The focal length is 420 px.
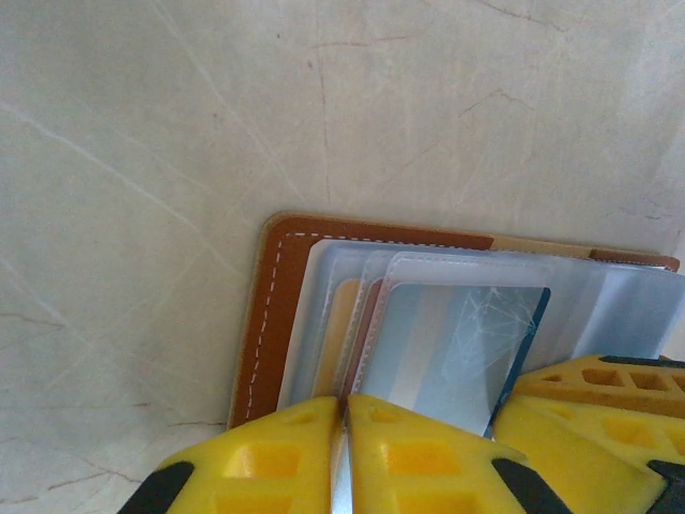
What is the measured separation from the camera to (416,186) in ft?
0.29

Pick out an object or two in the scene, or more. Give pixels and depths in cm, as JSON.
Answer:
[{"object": "credit card", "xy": [340, 328], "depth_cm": 8.7}, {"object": "blue card", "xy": [460, 343], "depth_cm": 10.5}]

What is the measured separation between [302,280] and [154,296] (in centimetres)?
2.7

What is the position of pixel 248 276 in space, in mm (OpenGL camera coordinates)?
(-17, -4, -80)

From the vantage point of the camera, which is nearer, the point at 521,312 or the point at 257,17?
the point at 257,17

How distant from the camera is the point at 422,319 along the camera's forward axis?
0.10m

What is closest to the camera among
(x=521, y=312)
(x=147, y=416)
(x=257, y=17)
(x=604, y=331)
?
(x=257, y=17)

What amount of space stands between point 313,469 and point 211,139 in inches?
2.08

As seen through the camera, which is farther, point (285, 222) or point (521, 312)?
point (521, 312)

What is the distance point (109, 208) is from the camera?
0.06 meters

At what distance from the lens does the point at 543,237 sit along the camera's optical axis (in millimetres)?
117

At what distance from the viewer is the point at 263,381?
8.8cm

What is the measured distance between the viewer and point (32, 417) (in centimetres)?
7.3

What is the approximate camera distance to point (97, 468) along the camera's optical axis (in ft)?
0.27

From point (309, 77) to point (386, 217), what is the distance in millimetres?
33

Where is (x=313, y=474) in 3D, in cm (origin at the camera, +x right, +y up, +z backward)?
(-0.3, -3.1, -6.0)

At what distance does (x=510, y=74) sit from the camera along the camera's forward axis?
3.45 inches

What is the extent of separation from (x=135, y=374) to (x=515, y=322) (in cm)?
9.1
